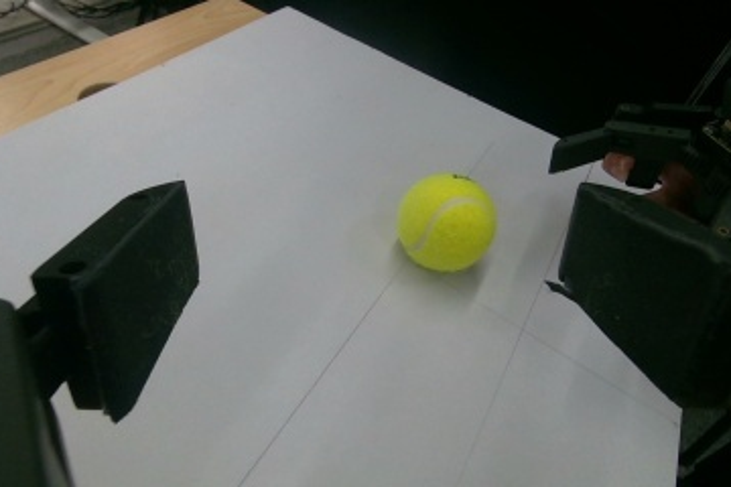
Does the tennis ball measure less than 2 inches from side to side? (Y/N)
N
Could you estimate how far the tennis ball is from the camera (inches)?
10.8
